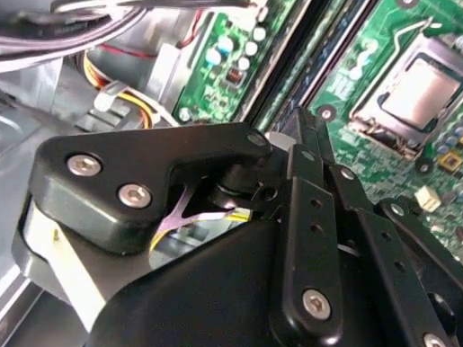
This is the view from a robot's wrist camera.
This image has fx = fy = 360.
Along whichever side is longest, how long is the CPU socket?

~2.6 inches.

